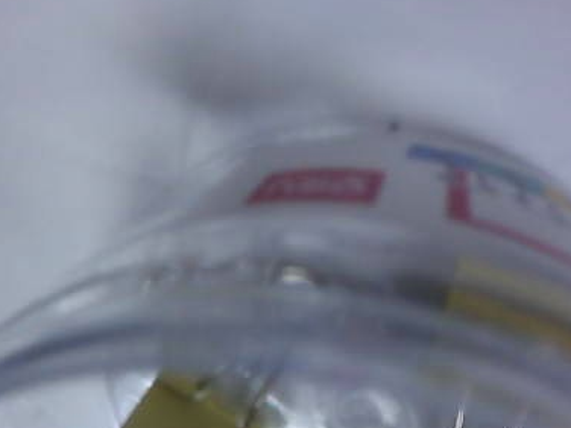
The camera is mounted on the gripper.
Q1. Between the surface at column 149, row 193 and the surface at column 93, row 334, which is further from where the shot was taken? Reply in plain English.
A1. The surface at column 93, row 334, I'd say.

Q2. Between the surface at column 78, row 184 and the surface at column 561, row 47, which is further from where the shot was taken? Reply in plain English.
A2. The surface at column 78, row 184, I'd say.

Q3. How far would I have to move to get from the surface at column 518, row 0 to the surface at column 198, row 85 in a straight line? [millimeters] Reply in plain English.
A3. ~46 millimeters

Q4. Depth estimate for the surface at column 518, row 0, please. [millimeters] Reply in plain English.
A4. Depth: 95 millimeters.

